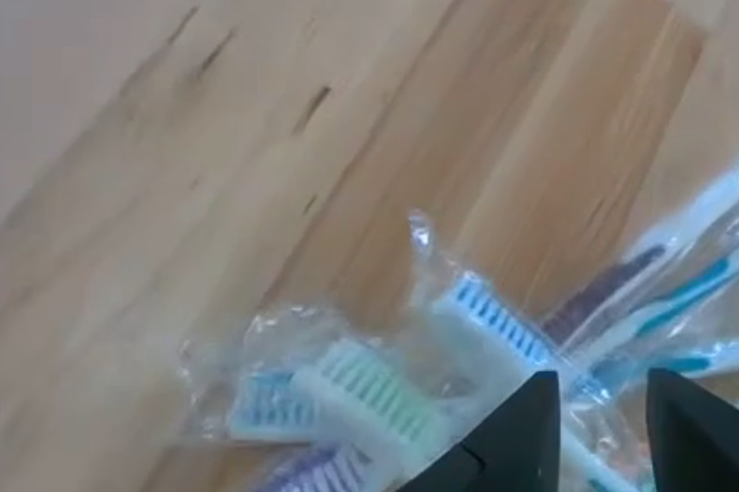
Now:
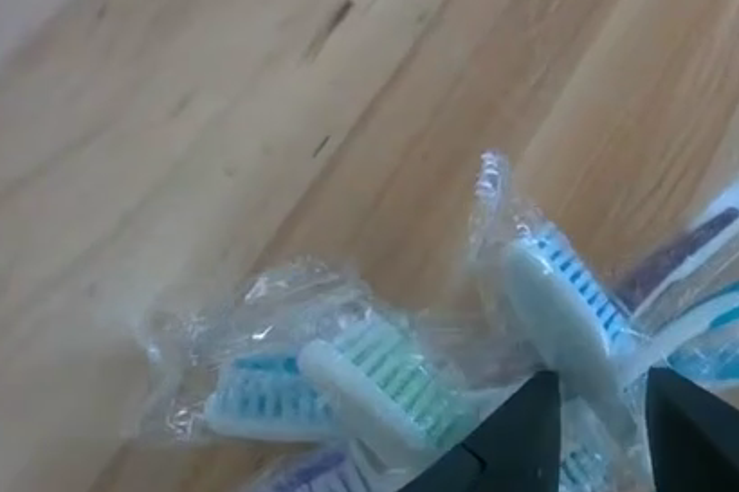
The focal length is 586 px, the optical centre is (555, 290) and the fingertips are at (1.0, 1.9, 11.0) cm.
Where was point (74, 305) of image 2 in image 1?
[120, 346]
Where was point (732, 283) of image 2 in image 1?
[659, 295]
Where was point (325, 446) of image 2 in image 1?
[319, 443]
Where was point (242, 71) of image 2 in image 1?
[242, 150]
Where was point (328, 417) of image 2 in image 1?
[321, 422]
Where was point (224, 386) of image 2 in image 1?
[240, 400]
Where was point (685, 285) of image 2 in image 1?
[618, 302]
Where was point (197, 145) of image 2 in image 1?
[209, 212]
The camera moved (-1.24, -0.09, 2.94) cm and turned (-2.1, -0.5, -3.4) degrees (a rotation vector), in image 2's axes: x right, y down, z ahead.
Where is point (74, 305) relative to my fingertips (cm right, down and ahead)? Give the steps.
In image 1: (120, 346)
Lens distortion: small
With the camera's turn undone = (120, 346) rotated by (2.1, 0.5, 3.4) degrees = (127, 299)
Shift in x = 127 - 74 = 53 px
Pixels from centre = 127 - 555 = -428 px
Depth = (focal length * move right - pixels from centre * move ahead) / shift = (586 * (-1.24) - (-428) * 2.94) / 53 = (-726.64 - (-1258.32)) / 53 = 531.68 / 53 = 10.0 cm
Right of the camera = (x - centre x) * depth / focal length = (74 - 555) * 10.0 / 586 = -8.2 cm
Down from the camera = (y - centre y) * depth / focal length = (305 - 290) * 10.0 / 586 = 0.3 cm
From the fingertips = (right, down, depth) - fingertips = (-8.2, 0.3, 10.0) - (1.0, 1.9, 11.0) = (-9.2, -1.6, -1.0) cm
If I closed now, would that point be between the fingertips? no
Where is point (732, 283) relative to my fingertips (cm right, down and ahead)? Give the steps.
In image 1: (659, 295)
Lens distortion: small
With the camera's turn undone = (659, 295) rotated by (2.1, 0.5, 3.4) degrees = (664, 280)
Shift in x = 664 - 732 = -68 px
Pixels from centre = 664 - 555 = 109 px
Depth = (focal length * move right - pixels from centre * move ahead) / shift = (586 * (-1.24) - 109 * 2.94) / (-68) = (-726.64 - 320.46) / (-68) = -1047.1 / (-68) = 15.4 cm
Right of the camera = (x - centre x) * depth / focal length = (732 - 555) * 15.4 / 586 = 4.7 cm
Down from the camera = (y - centre y) * depth / focal length = (283 - 290) * 15.4 / 586 = -0.2 cm
From the fingertips = (right, down, depth) - fingertips = (4.7, -0.2, 15.4) - (1.0, 1.9, 11.0) = (3.7, -2.1, 4.4) cm
If I closed now, would that point be between the fingertips? no
